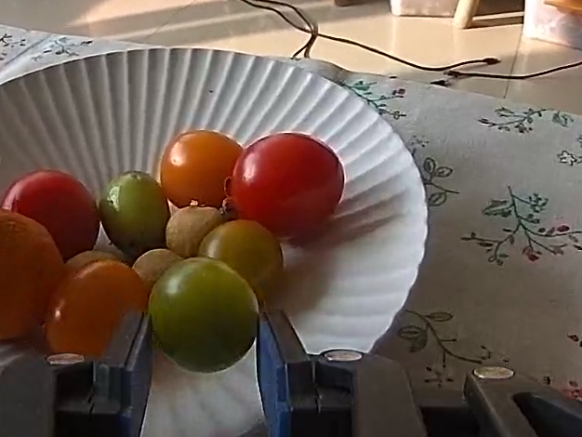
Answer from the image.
Reading the image line by line, starting at the top like a page of text, which of the red tomato near (x=287, y=183) or the green fruit near (x=205, y=309) comes later?
The green fruit.
Which way must the camera pan, right or left, for the white ribbed bowl near (x=96, y=120) to arrive at the middle of the frame?
Left.
Assuming x increases rightward, does the white ribbed bowl near (x=96, y=120) have a smaller x-coordinate than the image's centre pixel?
Yes.
In a depth visualization where nearer surfaces are drawn brighter, which would appear brighter, the red tomato near (x=287, y=183) or the green fruit near (x=205, y=309)?
The green fruit.
